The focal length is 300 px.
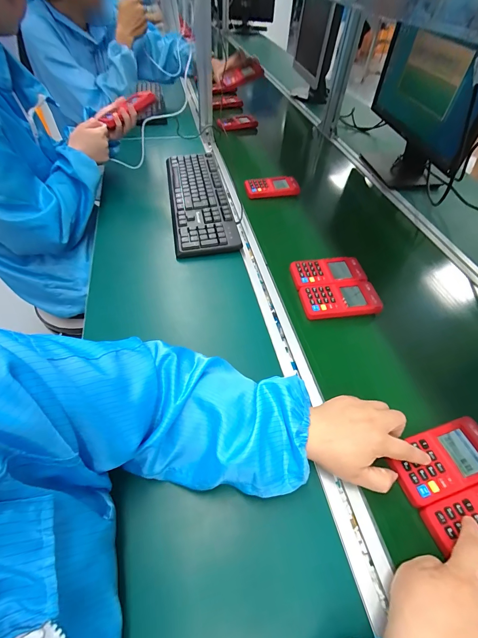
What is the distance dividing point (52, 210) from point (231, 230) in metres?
0.359

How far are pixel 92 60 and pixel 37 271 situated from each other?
0.878 meters

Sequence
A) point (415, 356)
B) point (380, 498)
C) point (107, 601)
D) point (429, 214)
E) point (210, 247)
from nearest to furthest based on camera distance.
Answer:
1. point (107, 601)
2. point (380, 498)
3. point (210, 247)
4. point (429, 214)
5. point (415, 356)

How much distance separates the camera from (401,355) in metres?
2.046

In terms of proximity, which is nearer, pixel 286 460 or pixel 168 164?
pixel 286 460

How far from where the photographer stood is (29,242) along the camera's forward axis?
0.621 metres

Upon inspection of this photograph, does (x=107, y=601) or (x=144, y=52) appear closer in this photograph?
(x=107, y=601)

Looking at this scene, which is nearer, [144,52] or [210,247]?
[210,247]

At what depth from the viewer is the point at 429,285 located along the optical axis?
6.184ft

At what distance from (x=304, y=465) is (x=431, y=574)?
5.42 inches

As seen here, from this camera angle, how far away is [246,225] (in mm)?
698

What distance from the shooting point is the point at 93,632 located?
21.2cm

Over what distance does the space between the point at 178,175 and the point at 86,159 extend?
9.14 inches

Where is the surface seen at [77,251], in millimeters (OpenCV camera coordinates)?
(-406, -170, 748)

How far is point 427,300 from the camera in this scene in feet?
6.290

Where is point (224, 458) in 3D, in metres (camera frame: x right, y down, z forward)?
(-0.015, 0.143, 0.304)

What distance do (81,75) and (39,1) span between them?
255 millimetres

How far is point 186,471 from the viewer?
1.121 feet

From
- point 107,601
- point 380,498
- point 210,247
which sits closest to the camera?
point 107,601

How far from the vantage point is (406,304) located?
204.8 cm

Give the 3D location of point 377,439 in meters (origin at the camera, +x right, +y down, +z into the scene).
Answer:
(0.153, 0.133, 0.330)

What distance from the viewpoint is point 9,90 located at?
22.49 inches

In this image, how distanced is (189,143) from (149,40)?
18.53 inches
